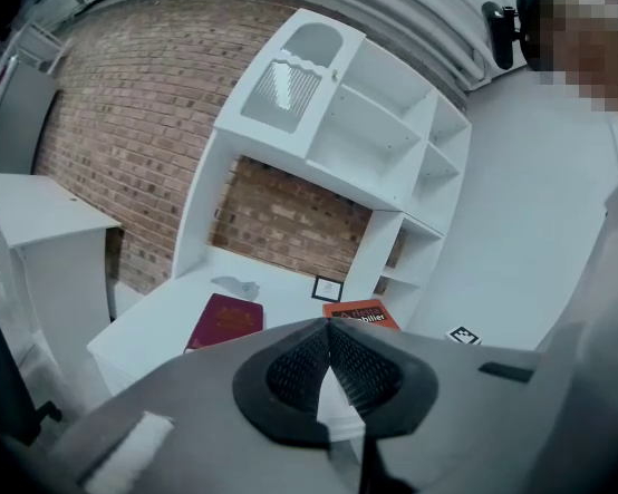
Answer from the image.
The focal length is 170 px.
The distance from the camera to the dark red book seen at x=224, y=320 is 0.392 m.
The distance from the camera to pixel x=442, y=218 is 0.657 m.
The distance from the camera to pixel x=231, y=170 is 0.726 m.
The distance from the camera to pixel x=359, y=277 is 0.742 m.
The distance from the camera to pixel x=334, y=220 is 0.857 m.
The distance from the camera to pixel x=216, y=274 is 0.662 m.
